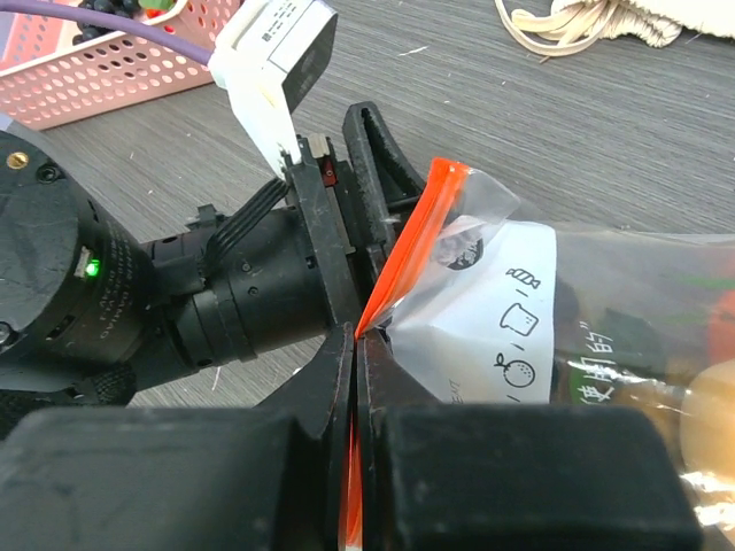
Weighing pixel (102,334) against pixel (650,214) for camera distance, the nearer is pixel (102,334).
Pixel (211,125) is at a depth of 16.6 inches.
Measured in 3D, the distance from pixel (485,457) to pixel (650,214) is 11.6 inches.
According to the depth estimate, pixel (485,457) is 1.3 inches from the camera.
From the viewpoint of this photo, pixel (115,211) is 17.0 inches away.
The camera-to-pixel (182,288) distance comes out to 6.3 inches.
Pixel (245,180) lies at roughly 15.2 inches from the camera.
